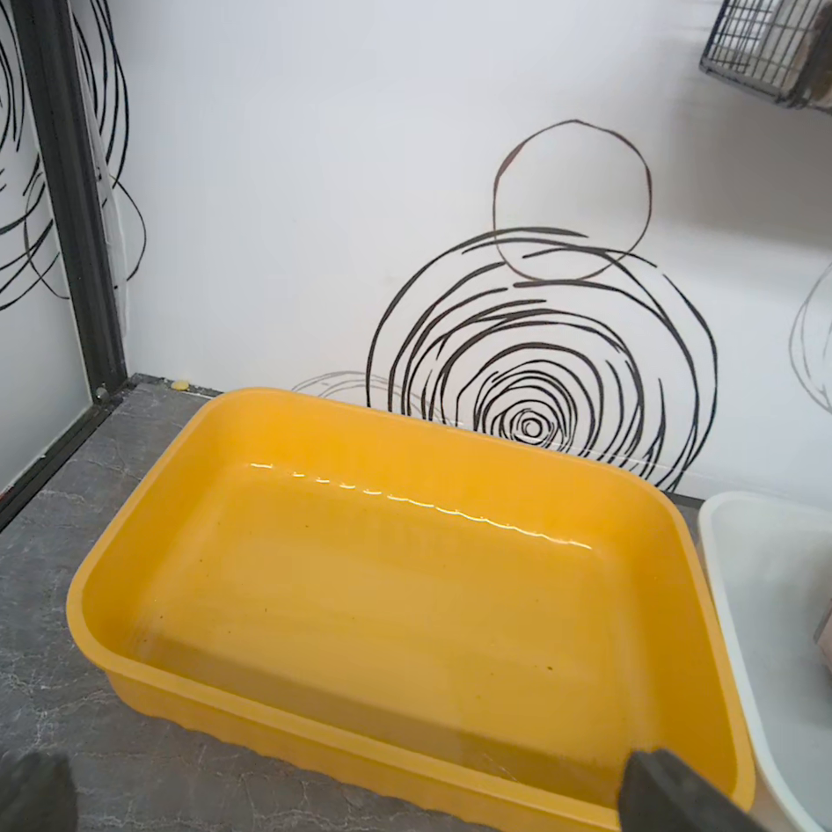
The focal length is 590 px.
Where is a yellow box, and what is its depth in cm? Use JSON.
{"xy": [89, 602], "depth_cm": 31.7}
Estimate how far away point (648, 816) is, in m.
0.09
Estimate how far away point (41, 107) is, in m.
0.48
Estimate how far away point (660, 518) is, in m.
0.41
